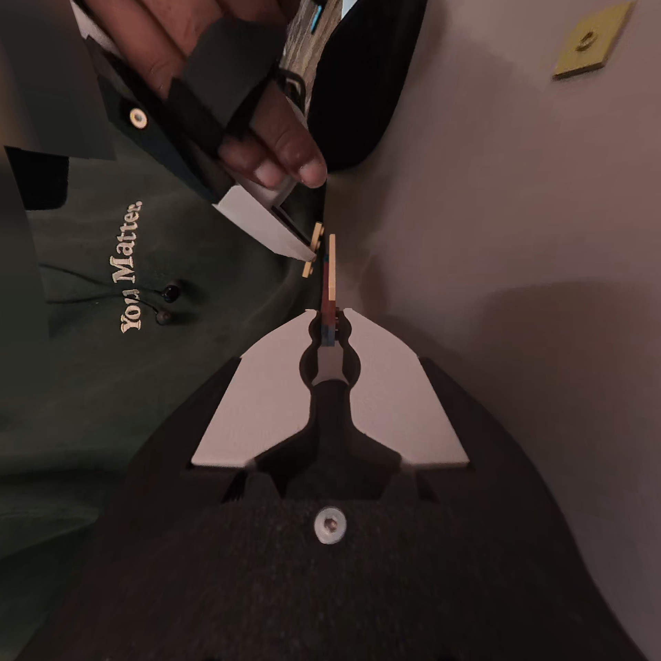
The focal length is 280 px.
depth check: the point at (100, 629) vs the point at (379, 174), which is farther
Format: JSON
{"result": "point at (379, 174)"}

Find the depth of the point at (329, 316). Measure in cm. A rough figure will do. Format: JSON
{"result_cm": 13}

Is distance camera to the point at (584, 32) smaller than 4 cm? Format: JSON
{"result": false}

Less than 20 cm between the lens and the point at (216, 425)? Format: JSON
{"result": true}

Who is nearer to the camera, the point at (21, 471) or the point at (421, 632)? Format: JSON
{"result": "point at (421, 632)"}

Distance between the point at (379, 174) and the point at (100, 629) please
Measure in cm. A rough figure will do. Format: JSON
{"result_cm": 25}

